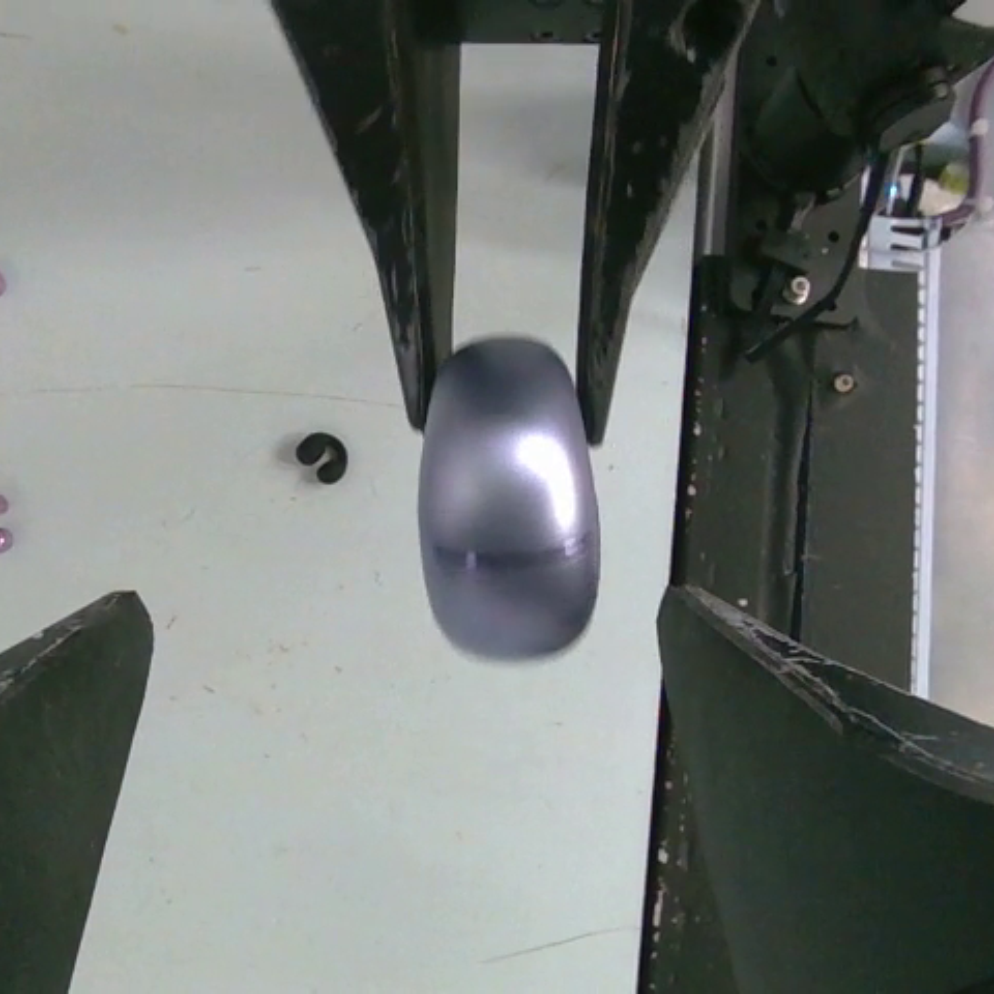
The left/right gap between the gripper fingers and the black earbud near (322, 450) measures 4.2 centimetres left.
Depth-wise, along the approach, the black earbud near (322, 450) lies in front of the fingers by 22.2 centimetres.
